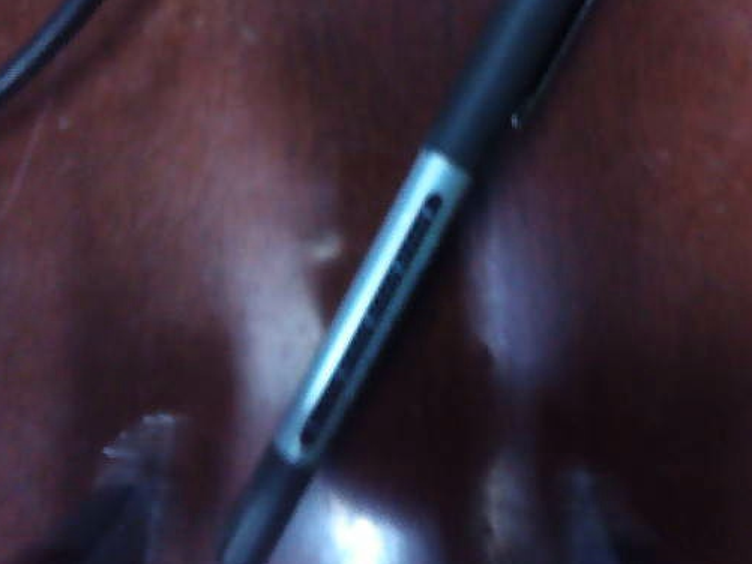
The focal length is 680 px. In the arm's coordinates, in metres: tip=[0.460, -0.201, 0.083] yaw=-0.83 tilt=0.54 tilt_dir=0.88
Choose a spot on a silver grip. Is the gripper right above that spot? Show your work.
Silver grip: pixel (388, 288)
Going straight down, the gripper lands at: (386, 434)
Offset right in the picture ≈ 0.002 m
Offset up in the picture ≈ 0.027 m
Picture right, in the arm's axes = (cos(yaw), sin(yaw)) = (cos(-0.83), sin(-0.83)) = (0.675, -0.738)
Picture up, in the arm's axes = (-sin(yaw), cos(yaw)) = (0.738, 0.675)
Move = offset right × picture right + offset up × picture up = 0.002 × (0.675, -0.738) + 0.027 × (0.738, 0.675) = (0.021, 0.017) m
Target = tip + move = (0.460, -0.201) + (0.021, 0.017) = (0.481, -0.184) m
Distance to move = √(0.021² + 0.017²) = 0.027 m
Lined up (within 0.02 m)? 0.027 ≥ 0.02, so no
